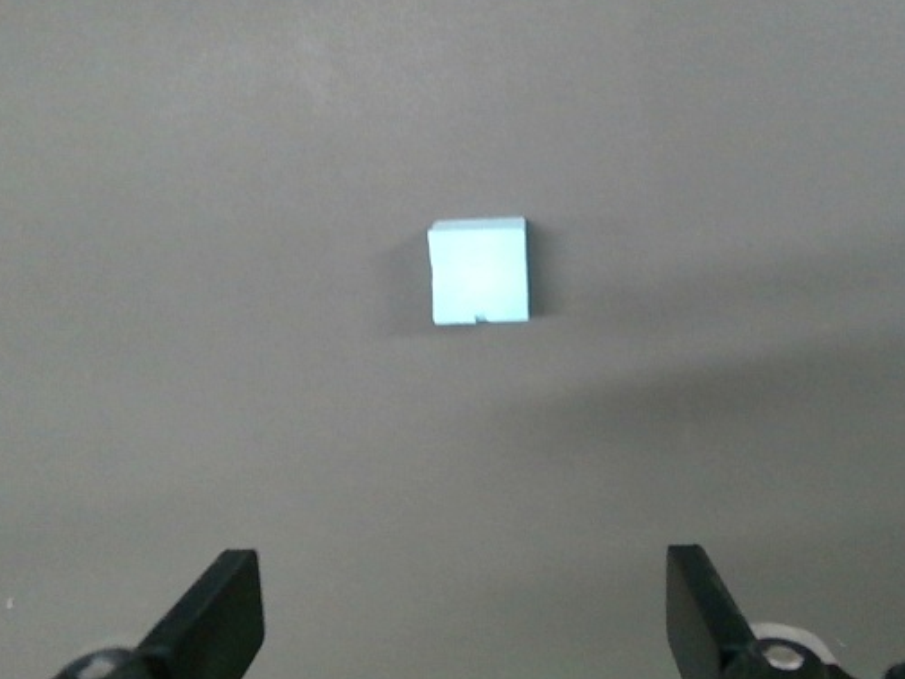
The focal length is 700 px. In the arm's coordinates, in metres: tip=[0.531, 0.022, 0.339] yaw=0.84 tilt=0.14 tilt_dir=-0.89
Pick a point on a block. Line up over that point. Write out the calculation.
Block: at (478, 257)
Where the gripper would land: (505, 307)
Gap right in the picture ≈ -0.015 m
Gap up in the picture ≈ 0.045 m
Picture right, in the arm's axes = (cos(yaw), sin(yaw)) = (cos(0.84), sin(0.84)) = (0.667, 0.745)
Picture up, in the arm's axes = (-sin(yaw), cos(yaw)) = (-0.745, 0.667)
Move = gap right × picture right + gap up × picture up = -0.015 × (0.667, 0.745) + 0.045 × (-0.745, 0.667) = (-0.044, 0.019) m
Target = tip + move = (0.531, 0.022) + (-0.044, 0.019) = (0.487, 0.041) m
Distance to move = √((-0.044)² + 0.019²) = 0.048 m
Lined up already (within 0.02 m)? 0.048 ≥ 0.02, so no
